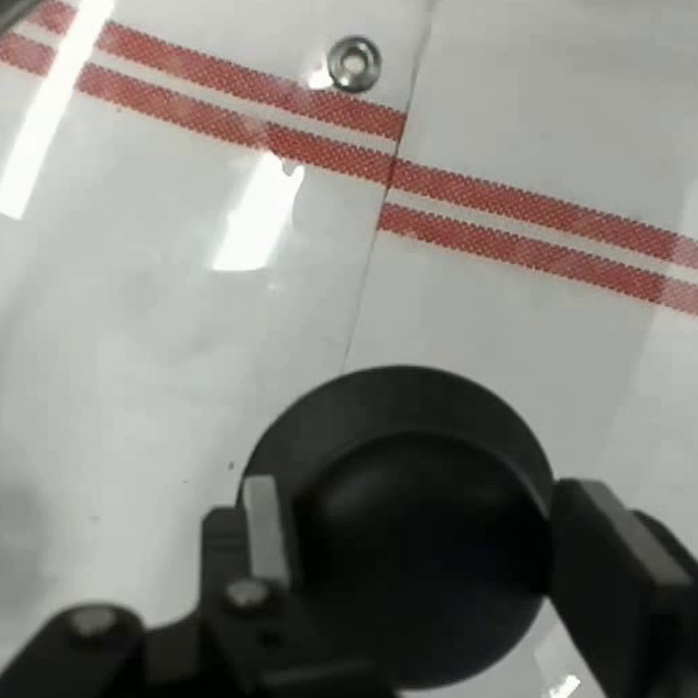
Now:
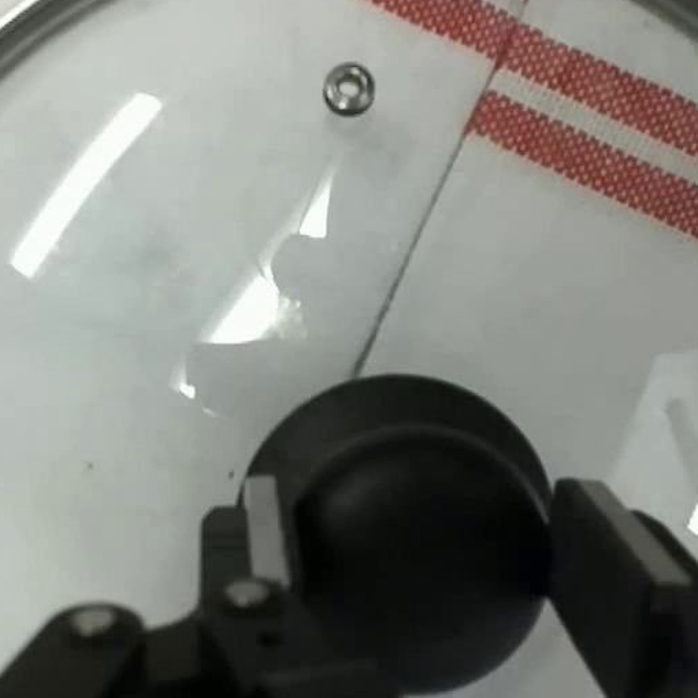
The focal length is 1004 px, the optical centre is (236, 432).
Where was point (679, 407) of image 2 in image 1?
[545, 373]
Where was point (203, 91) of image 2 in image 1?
[211, 236]
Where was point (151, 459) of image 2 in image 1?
[222, 470]
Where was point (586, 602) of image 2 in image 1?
on the gripper
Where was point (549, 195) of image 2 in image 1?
[437, 258]
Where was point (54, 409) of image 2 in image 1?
[155, 451]
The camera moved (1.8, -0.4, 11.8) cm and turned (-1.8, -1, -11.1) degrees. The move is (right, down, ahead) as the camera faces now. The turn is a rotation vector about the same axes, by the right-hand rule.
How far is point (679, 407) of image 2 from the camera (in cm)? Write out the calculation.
Same point in image 1: (545, 373)
Lens distortion: small
With the camera's turn undone = (545, 373) rotated by (1.8, 1, 11.1) degrees = (573, 404)
Parallax in x = 573 - 679 = -106 px
Pixels from centre = 573 - 236 = 337 px
Depth = (focal length · move right - pixels from centre · move ahead) / parallax = (1004 · 1.8 - 337 · 11.8) / (-106) = (1807.2 - 3976.6) / (-106) = -2169.4 / (-106) = 20.5 cm
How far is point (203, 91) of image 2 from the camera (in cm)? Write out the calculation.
Same point in image 1: (211, 236)
Lens distortion: small
With the camera's turn undone = (211, 236) rotated by (1.8, 1, 11.1) degrees = (270, 204)
Parallax in y = 204 - 91 = 113 px
Pixels from centre = 204 - 432 = -228 px
Depth = (focal length · move down - pixels from centre · move ahead) / parallax = (1004 · (-0.4) - (-228) · 11.8) / 113 = (-401.6 - (-2690.4)) / 113 = 2288.8 / 113 = 20.3 cm
